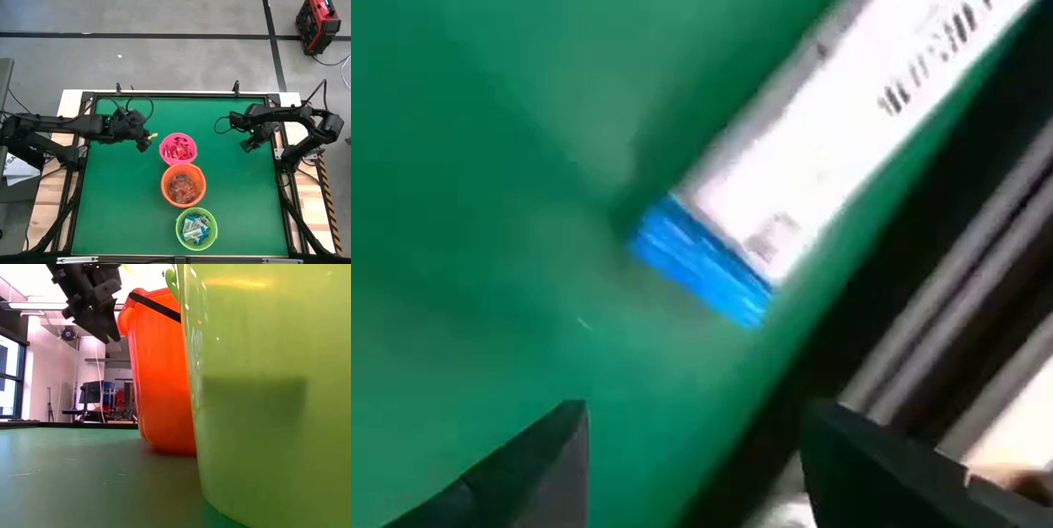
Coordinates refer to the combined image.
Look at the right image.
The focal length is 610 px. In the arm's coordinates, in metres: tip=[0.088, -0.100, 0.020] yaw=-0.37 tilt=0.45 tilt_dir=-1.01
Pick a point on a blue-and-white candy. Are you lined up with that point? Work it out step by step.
Blue-and-white candy: pixel (825, 141)
Going straight down, the gripper lands at: (649, 333)
Offset right in the picture ≈ 0.030 m
Offset up in the picture ≈ 0.042 m
Picture right, in the arm's axes = (cos(yaw), sin(yaw)) = (cos(-0.37), sin(-0.37)) = (0.932, -0.362)
Picture up, in the arm's axes = (-sin(yaw), cos(yaw)) = (0.362, 0.932)
Move = offset right × picture right + offset up × picture up = 0.030 × (0.932, -0.362) + 0.042 × (0.362, 0.932) = (0.043, 0.028) m
Target = tip + move = (0.088, -0.100) + (0.043, 0.028) = (0.131, -0.072) m
Distance to move = √(0.043² + 0.028²) = 0.051 m
Lined up (within 0.02 m)? 0.051 ≥ 0.02, so no
